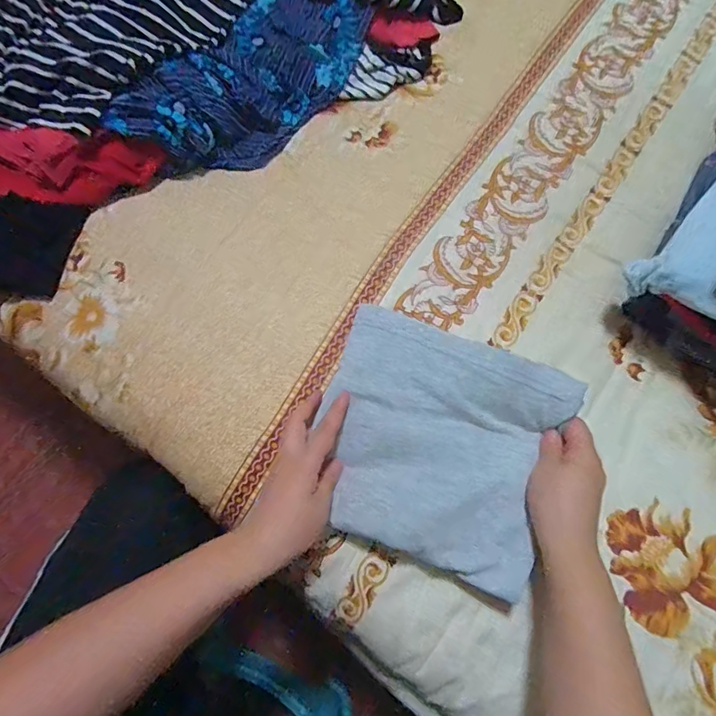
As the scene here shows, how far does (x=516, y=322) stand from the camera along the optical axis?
1.533ft

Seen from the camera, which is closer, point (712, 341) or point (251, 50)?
point (712, 341)

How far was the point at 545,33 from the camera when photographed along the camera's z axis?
1.841 ft

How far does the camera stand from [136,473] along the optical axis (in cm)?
46.7

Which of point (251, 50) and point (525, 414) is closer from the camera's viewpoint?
point (525, 414)

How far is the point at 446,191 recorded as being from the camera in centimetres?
50.7

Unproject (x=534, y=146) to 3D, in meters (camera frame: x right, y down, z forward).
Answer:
(0.204, -0.246, 0.525)

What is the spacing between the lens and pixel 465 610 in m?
0.40

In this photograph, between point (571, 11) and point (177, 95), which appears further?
point (571, 11)

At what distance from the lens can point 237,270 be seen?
18.97 inches

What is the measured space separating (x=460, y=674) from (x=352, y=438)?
0.22 meters

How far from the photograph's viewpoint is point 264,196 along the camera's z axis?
0.52 meters

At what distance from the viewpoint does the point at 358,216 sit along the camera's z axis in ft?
1.64

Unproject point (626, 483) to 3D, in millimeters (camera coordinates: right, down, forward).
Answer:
(251, 117, 423)

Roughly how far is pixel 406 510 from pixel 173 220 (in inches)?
15.46

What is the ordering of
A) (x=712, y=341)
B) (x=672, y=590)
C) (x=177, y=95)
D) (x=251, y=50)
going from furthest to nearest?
(x=251, y=50) > (x=177, y=95) > (x=712, y=341) > (x=672, y=590)

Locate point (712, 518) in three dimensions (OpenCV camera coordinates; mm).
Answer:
(321, 145, 409)

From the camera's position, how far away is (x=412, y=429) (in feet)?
1.32

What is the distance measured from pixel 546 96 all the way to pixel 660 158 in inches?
5.91

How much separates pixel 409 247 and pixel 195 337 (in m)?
0.24

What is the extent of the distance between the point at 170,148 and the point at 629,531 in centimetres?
59.7

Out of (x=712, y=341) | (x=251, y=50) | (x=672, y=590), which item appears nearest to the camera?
(x=672, y=590)

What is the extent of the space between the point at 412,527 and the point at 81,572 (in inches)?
12.76
